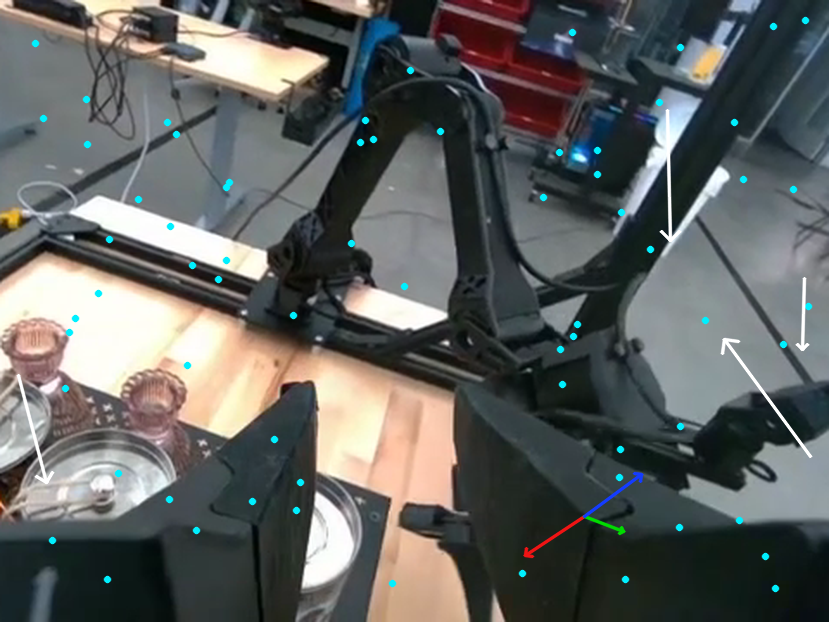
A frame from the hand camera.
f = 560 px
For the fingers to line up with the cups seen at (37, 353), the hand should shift 19 centimetres left.
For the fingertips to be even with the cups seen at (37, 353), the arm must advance 21 centimetres.
